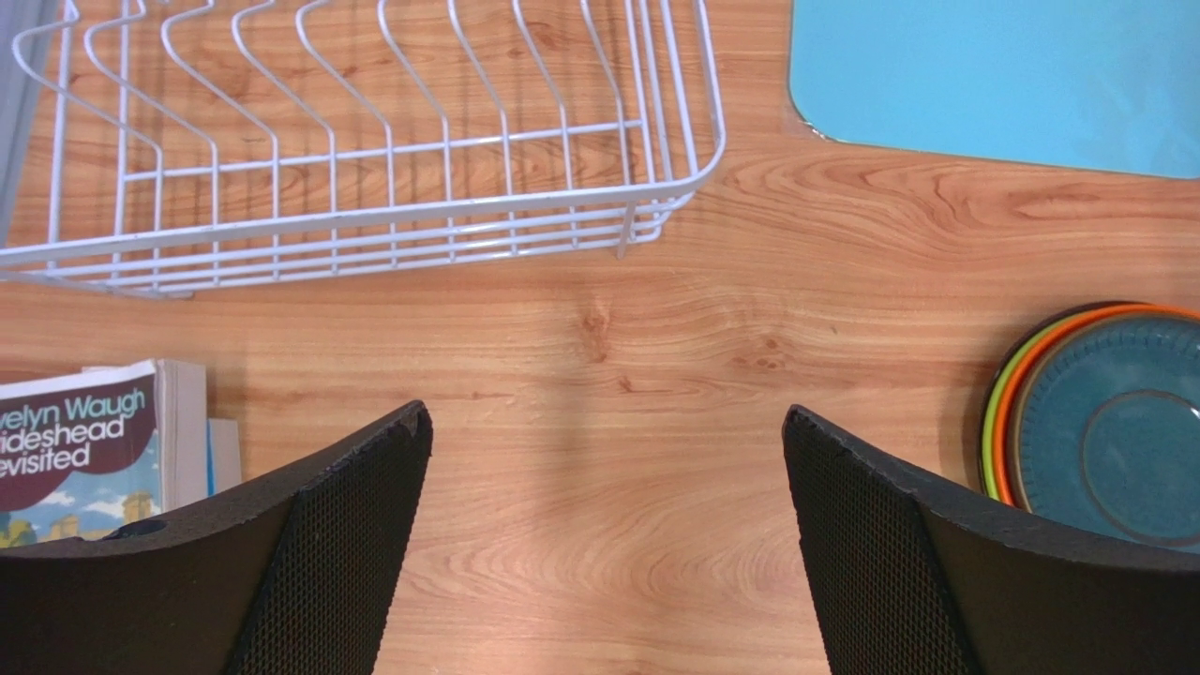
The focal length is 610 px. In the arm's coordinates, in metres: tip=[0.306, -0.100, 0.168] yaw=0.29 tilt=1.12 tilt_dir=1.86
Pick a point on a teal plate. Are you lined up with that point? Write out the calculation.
Teal plate: pixel (1110, 415)
Where the gripper would land, going straight down: (607, 459)
Offset right in the picture ≈ 0.238 m
Offset up in the picture ≈ 0.021 m
Picture right, in the arm's axes = (cos(yaw), sin(yaw)) = (cos(0.29), sin(0.29)) = (0.958, 0.286)
Picture up, in the arm's axes = (-sin(yaw), cos(yaw)) = (-0.286, 0.958)
Move = offset right · picture right + offset up · picture up = 0.238 · (0.958, 0.286) + 0.021 · (-0.286, 0.958) = (0.222, 0.088) m
Goal = tip + move = (0.306, -0.100) + (0.222, 0.088) = (0.528, -0.012) m
Distance to move = √(0.222² + 0.088²) = 0.239 m
Lined up (within 0.02 m)? 0.239 ≥ 0.02, so no
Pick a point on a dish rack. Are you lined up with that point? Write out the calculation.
Dish rack: pixel (264, 142)
Where the gripper would land, going straight down: (607, 459)
Offset right in the picture ≈ -0.195 m
Offset up in the picture ≈ 0.173 m
Picture right, in the arm's axes = (cos(yaw), sin(yaw)) = (cos(0.29), sin(0.29)) = (0.958, 0.286)
Picture up, in the arm's axes = (-sin(yaw), cos(yaw)) = (-0.286, 0.958)
Move = offset right · picture right + offset up · picture up = -0.195 · (0.958, 0.286) + 0.173 · (-0.286, 0.958) = (-0.236, 0.110) m
Goal = tip + move = (0.306, -0.100) + (-0.236, 0.110) = (0.070, 0.010) m
Distance to move = √((-0.236)² + 0.110²) = 0.260 m
Lined up (within 0.02 m)? 0.260 ≥ 0.02, so no
